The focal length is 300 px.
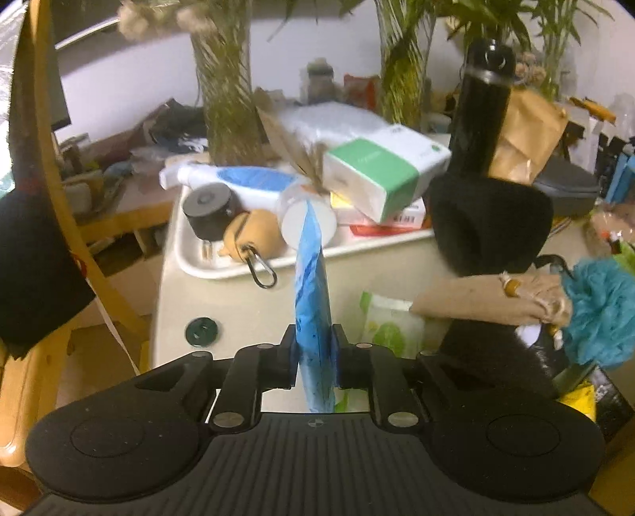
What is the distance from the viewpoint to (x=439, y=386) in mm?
70

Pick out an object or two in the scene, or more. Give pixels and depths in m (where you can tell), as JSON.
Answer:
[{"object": "tan drawstring bag", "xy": [476, 304], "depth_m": 0.186}, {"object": "black pouch", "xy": [492, 226], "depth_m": 0.216}, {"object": "counter", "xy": [246, 306], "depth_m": 0.267}, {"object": "blue tissue packet", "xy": [311, 302], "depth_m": 0.109}, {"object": "teal mesh sponge", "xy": [599, 314]}]

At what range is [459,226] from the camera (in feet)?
0.790

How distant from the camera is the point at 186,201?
0.311 metres

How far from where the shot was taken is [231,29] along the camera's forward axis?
271mm

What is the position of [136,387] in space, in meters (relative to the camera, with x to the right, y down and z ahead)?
(-0.050, 0.035, 0.067)

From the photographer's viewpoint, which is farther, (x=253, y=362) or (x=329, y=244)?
(x=329, y=244)

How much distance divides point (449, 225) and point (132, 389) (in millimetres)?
266

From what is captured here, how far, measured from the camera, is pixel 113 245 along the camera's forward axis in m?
0.656

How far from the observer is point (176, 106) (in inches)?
21.61

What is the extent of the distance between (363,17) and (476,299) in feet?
3.048

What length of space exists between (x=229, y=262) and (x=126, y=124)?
0.804 m

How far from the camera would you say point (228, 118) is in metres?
0.349

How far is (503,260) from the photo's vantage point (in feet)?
0.742

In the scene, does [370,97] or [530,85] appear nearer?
[530,85]

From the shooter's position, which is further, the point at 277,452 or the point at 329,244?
the point at 329,244

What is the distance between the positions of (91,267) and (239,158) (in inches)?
14.19

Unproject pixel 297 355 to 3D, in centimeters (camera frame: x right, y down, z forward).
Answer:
(-0.7, 3.6, 11.3)
